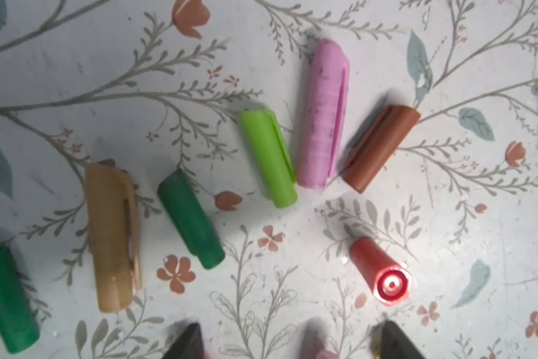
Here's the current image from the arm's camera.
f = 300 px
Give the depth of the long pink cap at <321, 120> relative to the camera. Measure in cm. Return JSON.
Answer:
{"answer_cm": 12.3}
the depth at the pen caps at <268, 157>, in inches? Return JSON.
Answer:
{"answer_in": 4.9}
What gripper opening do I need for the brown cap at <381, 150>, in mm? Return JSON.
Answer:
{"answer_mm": 15}
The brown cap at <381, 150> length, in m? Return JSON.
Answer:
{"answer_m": 0.041}
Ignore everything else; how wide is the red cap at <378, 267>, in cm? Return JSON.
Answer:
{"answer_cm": 1.5}
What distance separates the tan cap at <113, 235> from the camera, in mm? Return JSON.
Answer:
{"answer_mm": 120}
